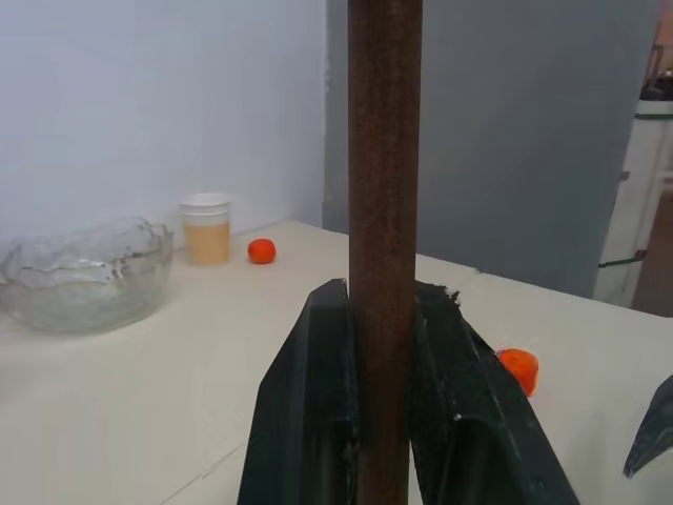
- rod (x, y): (386, 158)
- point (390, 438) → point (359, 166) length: 0.050 meters
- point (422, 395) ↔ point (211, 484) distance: 0.235 meters
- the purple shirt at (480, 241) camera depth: Not in view
